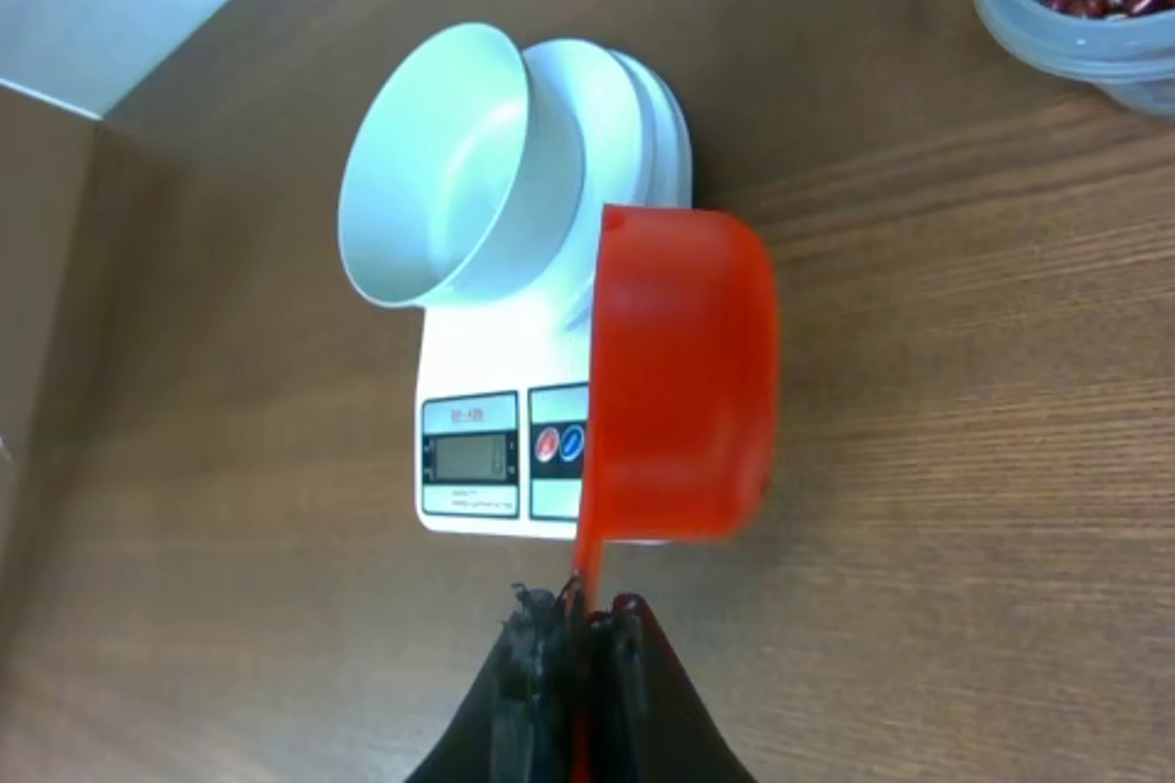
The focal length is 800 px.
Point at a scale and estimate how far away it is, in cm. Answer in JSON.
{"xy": [501, 357], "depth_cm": 35.9}
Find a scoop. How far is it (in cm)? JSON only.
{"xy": [683, 403], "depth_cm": 11.0}
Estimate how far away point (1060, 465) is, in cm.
22.7
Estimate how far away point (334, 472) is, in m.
0.47
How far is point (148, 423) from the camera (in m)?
0.68
